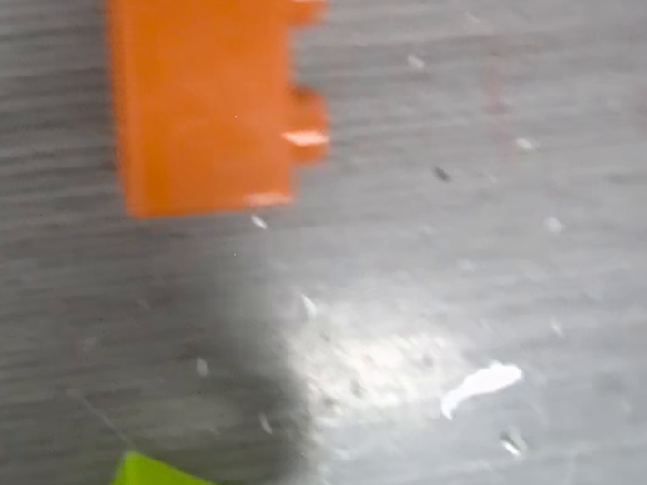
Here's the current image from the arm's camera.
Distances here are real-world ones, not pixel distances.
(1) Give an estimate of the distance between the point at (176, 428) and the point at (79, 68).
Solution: 2.3 inches.
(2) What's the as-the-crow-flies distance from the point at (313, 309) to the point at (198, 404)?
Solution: 1.0 inches.
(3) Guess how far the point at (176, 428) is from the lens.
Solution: 4.1 inches.
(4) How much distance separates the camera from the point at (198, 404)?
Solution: 4.2 inches.
